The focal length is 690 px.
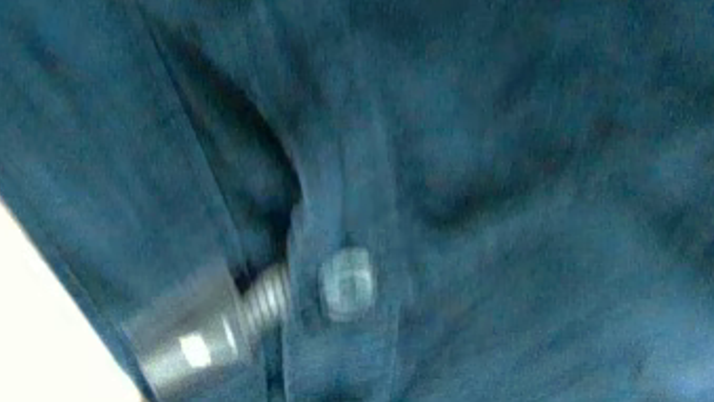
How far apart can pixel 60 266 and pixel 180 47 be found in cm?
5.7

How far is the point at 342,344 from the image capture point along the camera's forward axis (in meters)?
0.22

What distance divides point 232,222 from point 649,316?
9.35 inches

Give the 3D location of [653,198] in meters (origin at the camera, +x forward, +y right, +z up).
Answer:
(0.288, 0.119, 0.000)

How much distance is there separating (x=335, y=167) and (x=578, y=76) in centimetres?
9.2

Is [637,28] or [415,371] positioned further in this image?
[415,371]

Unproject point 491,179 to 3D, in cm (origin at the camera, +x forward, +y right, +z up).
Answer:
(22.5, 4.3, 0.6)

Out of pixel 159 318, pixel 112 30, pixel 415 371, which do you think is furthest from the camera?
pixel 415 371

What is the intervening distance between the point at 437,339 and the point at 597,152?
8.7 cm

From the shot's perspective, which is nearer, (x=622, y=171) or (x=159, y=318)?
(x=159, y=318)

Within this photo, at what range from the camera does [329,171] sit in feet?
0.60

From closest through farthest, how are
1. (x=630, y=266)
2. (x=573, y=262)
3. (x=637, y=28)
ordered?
(x=637, y=28) → (x=573, y=262) → (x=630, y=266)

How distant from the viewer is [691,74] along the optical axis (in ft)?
0.85

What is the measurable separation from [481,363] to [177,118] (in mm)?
174

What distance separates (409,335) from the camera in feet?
0.79

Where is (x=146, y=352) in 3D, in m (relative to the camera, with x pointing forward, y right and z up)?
(0.179, -0.057, -0.041)

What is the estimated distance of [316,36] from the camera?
0.16 metres

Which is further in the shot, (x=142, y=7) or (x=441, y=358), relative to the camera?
(x=441, y=358)

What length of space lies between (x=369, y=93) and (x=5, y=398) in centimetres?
12.0

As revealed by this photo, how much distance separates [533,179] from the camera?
9.33 inches

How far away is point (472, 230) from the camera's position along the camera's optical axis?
23.1 cm

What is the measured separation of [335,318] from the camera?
0.21 metres

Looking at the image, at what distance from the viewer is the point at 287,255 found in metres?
0.19
